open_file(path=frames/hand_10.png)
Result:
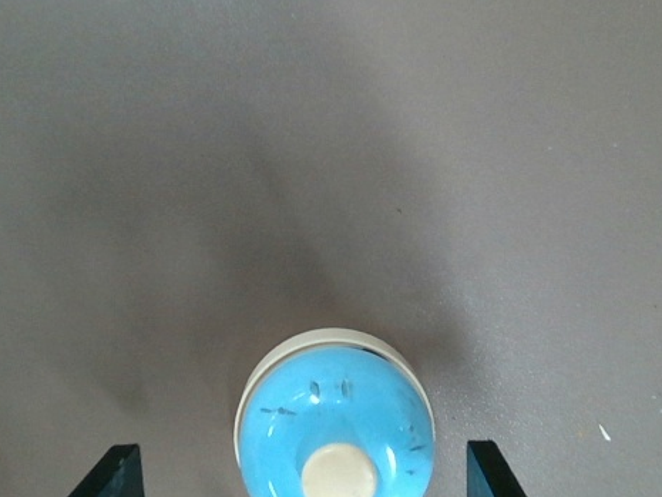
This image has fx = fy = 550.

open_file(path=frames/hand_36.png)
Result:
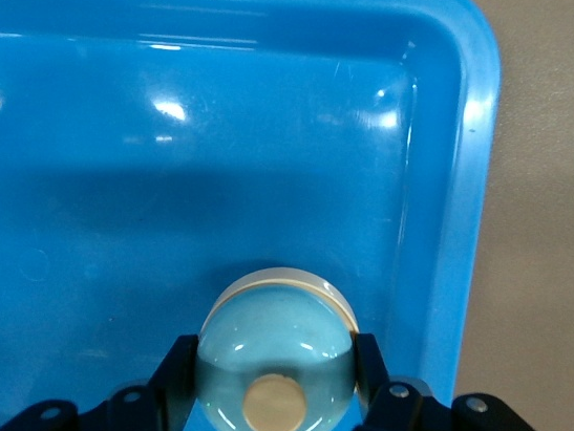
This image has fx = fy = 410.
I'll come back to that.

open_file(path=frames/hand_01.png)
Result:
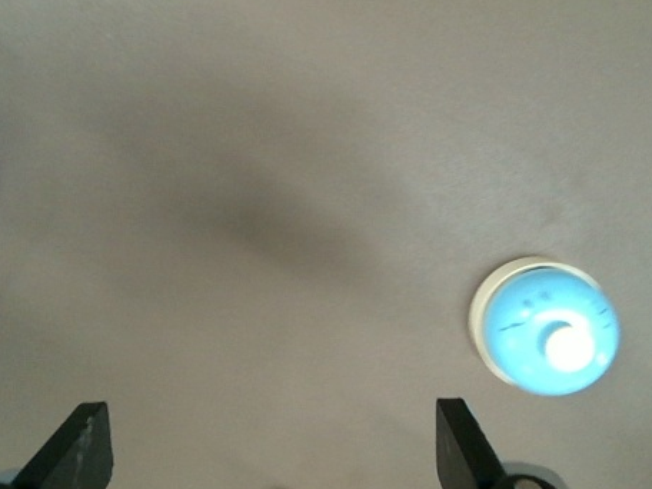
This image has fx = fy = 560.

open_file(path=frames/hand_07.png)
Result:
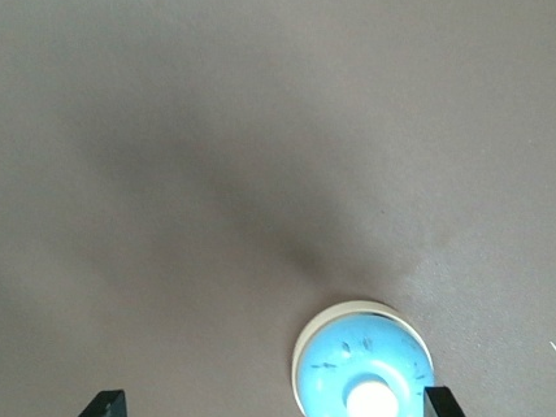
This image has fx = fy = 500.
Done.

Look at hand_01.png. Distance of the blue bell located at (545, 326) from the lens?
About 9.7 inches

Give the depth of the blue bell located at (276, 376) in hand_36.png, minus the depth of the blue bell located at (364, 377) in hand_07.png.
-3.0 inches

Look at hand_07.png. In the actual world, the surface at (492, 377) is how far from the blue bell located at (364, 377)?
About 3.0 inches

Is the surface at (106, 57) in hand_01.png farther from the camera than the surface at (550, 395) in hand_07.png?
Yes

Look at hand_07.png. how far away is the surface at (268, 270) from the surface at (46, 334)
About 4.4 inches

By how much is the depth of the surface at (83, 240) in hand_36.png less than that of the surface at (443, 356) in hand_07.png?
1.3 inches

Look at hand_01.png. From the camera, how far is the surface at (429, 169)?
About 10.7 inches

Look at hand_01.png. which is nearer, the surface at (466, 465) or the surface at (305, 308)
The surface at (466, 465)

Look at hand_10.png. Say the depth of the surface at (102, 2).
About 7.0 inches

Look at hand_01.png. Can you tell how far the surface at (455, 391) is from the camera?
About 11.5 inches

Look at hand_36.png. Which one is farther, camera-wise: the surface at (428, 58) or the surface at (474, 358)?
The surface at (474, 358)

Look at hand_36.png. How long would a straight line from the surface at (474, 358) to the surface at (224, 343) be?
About 4.7 inches

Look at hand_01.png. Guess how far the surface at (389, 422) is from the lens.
About 11.6 inches

